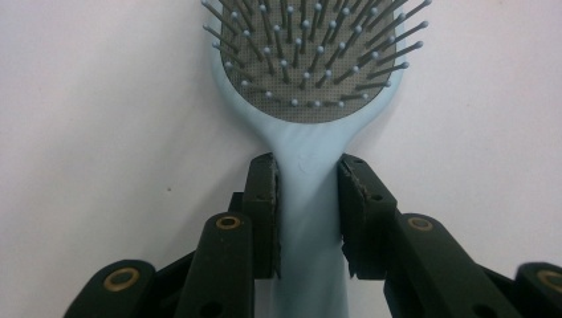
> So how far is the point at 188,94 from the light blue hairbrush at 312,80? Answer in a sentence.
Measured in 3D, the distance from the point at 188,94 to the light blue hairbrush at 312,80 is 6.1 cm.
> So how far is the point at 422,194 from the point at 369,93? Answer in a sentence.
Measured in 3D, the distance from the point at 422,194 to the point at 369,93 is 5.6 cm.
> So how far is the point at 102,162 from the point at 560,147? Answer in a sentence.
Measured in 3D, the distance from the point at 102,162 to the point at 560,147 is 18.9 cm.
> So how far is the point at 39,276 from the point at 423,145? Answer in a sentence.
Measured in 3D, the distance from the point at 39,276 to the point at 423,145 is 15.9 cm.
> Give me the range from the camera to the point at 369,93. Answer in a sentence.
In camera coordinates, the point at 369,93 has a depth of 8.5 cm.
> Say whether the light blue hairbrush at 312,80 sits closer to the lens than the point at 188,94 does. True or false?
true
